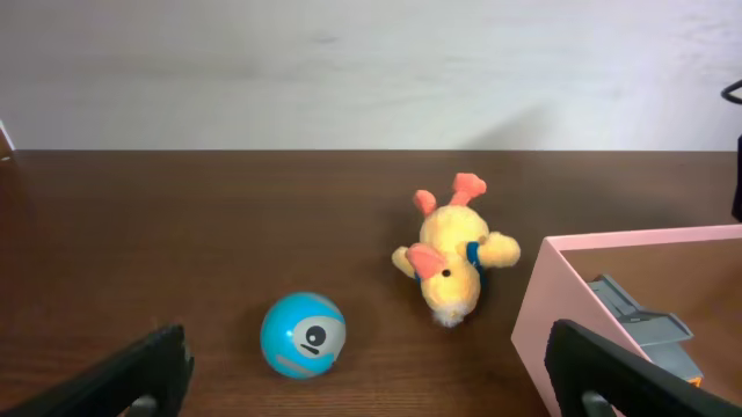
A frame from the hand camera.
Scanning the photo from the right edge inward, does the yellow plush duck @ (459, 249) show up later than the blue ball @ (303, 331)?
=> no
If the gripper moved sideways into the yellow plush duck @ (459, 249), which side of the gripper, right or left, would trail behind the contact, as the camera sees it?
=> left
